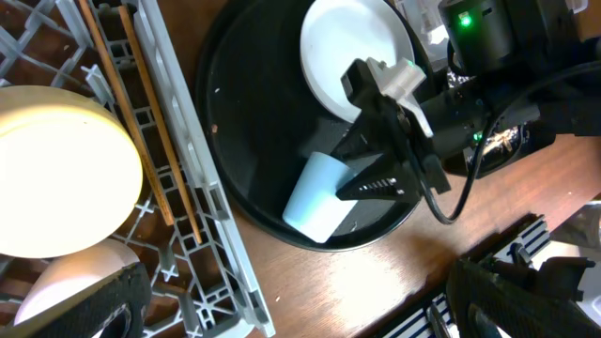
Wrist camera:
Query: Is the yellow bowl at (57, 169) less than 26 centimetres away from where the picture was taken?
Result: yes
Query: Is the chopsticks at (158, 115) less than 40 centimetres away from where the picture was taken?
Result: yes
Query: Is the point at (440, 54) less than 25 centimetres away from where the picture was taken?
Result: no
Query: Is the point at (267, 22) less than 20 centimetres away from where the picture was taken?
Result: no
